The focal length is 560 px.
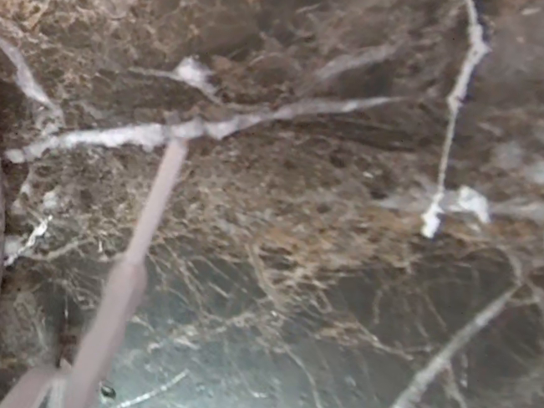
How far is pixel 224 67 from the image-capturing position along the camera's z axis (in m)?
0.148

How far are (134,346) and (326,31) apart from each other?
0.309 feet

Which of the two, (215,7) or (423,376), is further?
(423,376)

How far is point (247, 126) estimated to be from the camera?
15.1 cm

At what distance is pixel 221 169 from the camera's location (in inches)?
6.04

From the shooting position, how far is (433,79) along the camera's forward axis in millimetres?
152

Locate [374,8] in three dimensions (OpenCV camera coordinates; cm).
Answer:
(2.3, -4.4, 14.8)

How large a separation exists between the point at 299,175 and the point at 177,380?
0.207 ft

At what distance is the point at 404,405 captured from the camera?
0.167 metres

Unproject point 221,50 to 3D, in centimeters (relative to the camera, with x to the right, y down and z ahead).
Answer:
(-1.3, -3.7, 14.7)

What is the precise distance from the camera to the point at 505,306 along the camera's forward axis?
0.163 meters

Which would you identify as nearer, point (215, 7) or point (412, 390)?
point (215, 7)

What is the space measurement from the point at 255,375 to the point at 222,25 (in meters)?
0.087

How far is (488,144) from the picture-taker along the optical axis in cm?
15.5

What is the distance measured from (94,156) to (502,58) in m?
0.100

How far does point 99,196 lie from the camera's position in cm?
15.3

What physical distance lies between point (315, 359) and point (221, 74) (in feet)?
0.239

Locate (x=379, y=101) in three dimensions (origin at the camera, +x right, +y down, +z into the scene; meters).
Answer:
(0.024, -0.024, 0.152)

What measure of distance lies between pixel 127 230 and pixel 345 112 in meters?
0.063

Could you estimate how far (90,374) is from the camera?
97mm
